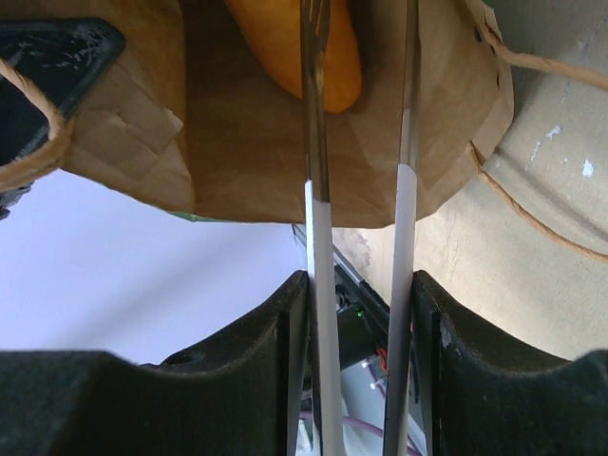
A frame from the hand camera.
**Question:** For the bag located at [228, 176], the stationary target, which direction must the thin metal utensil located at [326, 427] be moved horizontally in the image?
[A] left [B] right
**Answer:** [A] left

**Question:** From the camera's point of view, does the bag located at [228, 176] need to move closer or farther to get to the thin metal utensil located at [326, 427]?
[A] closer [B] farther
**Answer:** [A] closer

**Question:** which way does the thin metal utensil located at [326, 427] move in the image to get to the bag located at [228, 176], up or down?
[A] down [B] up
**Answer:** [B] up

